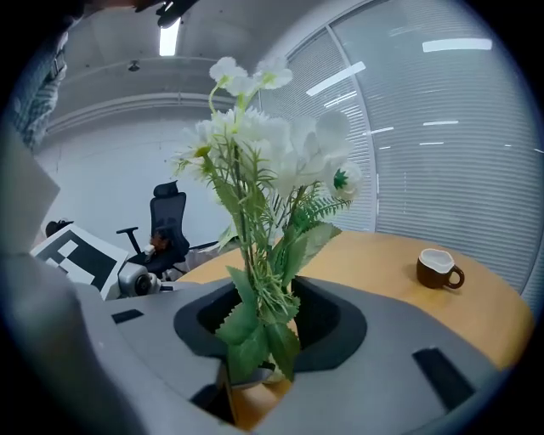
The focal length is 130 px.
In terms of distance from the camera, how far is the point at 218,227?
2269mm

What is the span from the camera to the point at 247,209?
84 mm

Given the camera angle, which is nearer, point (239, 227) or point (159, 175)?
point (239, 227)

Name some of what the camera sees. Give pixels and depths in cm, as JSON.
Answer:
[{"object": "leafy stems", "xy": [255, 288], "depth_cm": 8.2}]

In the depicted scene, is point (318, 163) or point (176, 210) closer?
point (318, 163)

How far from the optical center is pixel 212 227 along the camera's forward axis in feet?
7.284

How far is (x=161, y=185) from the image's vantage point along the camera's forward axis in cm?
114.1

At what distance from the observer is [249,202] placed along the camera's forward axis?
0.083 m

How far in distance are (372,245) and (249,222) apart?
21.46 inches

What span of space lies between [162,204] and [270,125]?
1.588 meters

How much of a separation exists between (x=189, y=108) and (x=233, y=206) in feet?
9.935

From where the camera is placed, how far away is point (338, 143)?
0.246 feet

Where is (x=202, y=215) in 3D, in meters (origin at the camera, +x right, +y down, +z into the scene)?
(-1.239, 0.002, 2.113)

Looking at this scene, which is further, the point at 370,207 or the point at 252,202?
the point at 370,207

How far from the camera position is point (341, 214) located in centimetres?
78.6

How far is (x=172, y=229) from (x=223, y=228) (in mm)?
1425

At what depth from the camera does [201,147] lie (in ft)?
0.241

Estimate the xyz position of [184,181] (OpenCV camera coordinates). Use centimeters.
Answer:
(-149.6, -57.9, 190.6)
